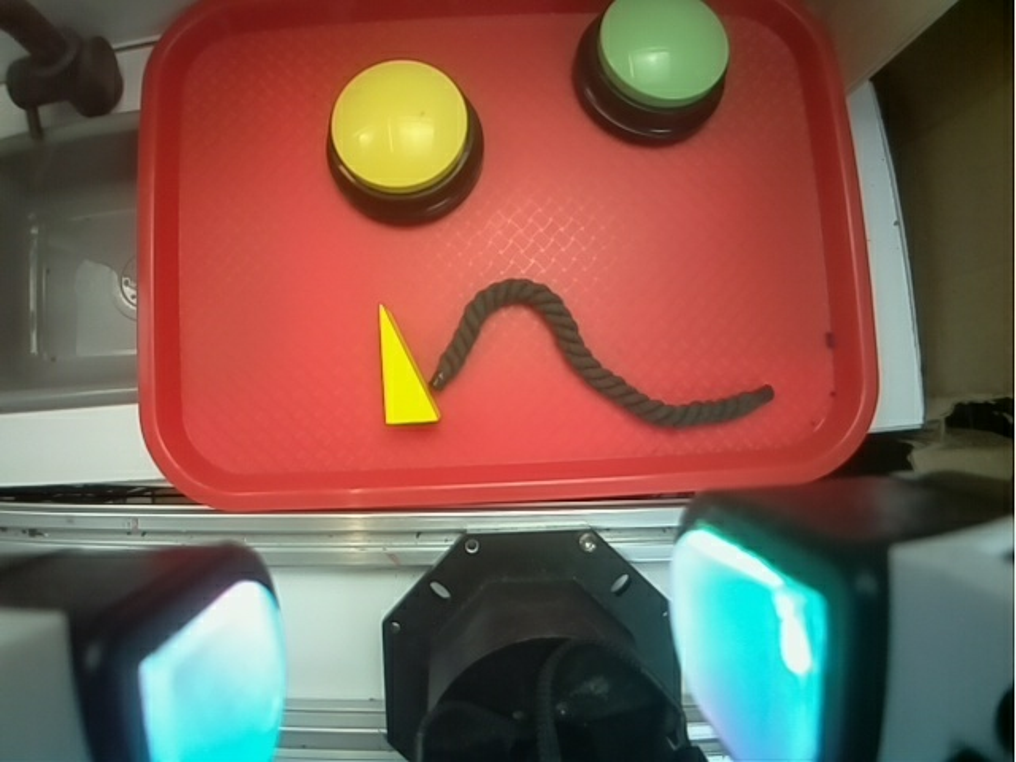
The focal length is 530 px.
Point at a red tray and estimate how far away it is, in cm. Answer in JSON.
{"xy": [286, 461], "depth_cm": 29.8}
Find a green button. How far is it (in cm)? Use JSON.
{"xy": [654, 62], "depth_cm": 27.1}
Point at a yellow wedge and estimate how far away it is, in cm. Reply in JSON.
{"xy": [404, 373], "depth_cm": 26.9}
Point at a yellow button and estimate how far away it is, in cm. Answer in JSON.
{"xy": [404, 132], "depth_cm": 26.5}
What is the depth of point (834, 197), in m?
0.29
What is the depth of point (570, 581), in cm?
26.7
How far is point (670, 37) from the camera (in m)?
0.27
